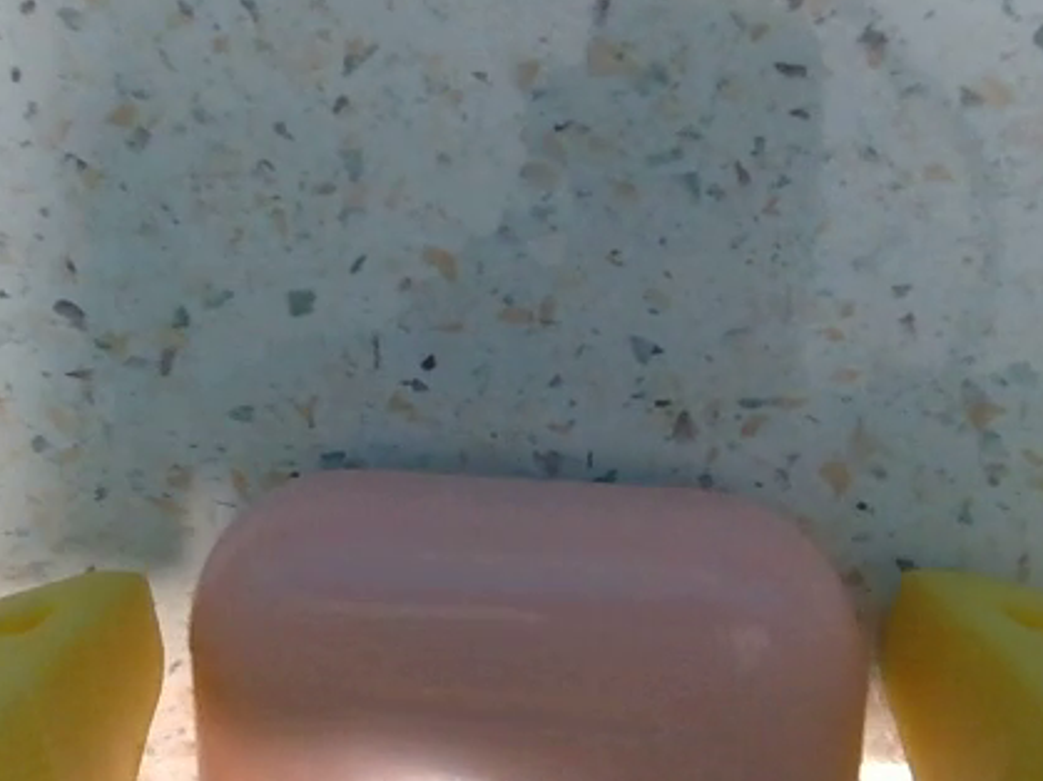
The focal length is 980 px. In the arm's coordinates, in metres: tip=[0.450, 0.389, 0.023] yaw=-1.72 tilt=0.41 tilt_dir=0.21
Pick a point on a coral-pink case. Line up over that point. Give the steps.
Coral-pink case: at (528, 623)
Where the gripper would land: (520, 620)
Gap right in the image ~ 0.002 m
Gap up in the image ~ 0.005 m
Image right, in the arm's axes = (cos(yaw), sin(yaw)) = (cos(-1.72), sin(-1.72)) = (-0.149, -0.989)
Image up, in the arm's axes = (-sin(yaw), cos(yaw)) = (0.989, -0.149)
Move = gap right * image right + gap up * image up = 0.002 * (-0.149, -0.989) + 0.005 * (0.989, -0.149) = (0.005, -0.003) m
New position = tip + move = (0.450, 0.389) + (0.005, -0.003) = (0.455, 0.386) m
Distance to move = sqrt(0.005**2 + (-0.003)**2) = 0.006 m
Already lined up (within 0.02 m)? 0.006 < 0.02, so yes
